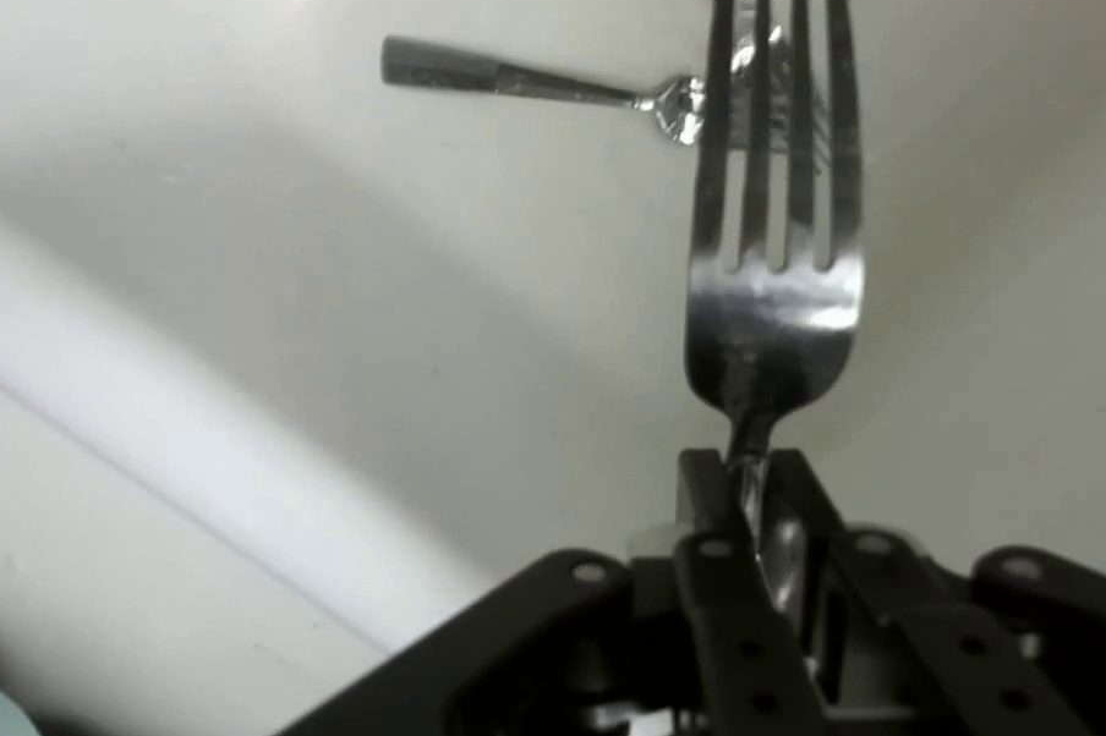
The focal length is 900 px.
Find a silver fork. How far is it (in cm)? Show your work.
Location: (776, 278)
Edge pixels: (689, 278), (863, 287)
Apparent size = √((863 - 689)² + (287 - 278)²) = 174 px
Actual size ≈ 3.0 cm
Distance = focal length × actual size / apparent size = 900 × 3.0 / 174 = 15.5 cm
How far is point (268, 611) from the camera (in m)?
0.291
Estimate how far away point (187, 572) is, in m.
0.288
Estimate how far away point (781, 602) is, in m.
0.148
